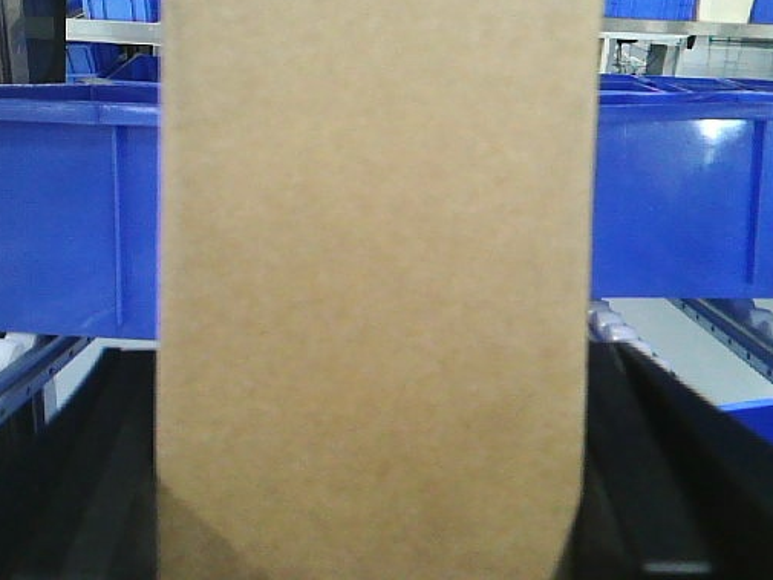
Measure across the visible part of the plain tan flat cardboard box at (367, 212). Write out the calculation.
Physical size ≈ 4.8 cm
Endpoints: (161, 212), (591, 212)
Apparent size = 591 - 161 = 430 px
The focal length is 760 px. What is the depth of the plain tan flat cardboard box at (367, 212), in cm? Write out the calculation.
Depth = focal length · physical size / apparent size = 760 · 4.8 / 430 = 8.5 cm
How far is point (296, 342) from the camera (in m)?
0.085
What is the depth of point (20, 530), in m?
0.069
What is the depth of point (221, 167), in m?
0.084
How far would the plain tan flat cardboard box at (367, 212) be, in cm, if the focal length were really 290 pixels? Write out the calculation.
Depth = focal length · physical size / apparent size = 290 · 4.8 / 430 = 3.2 cm
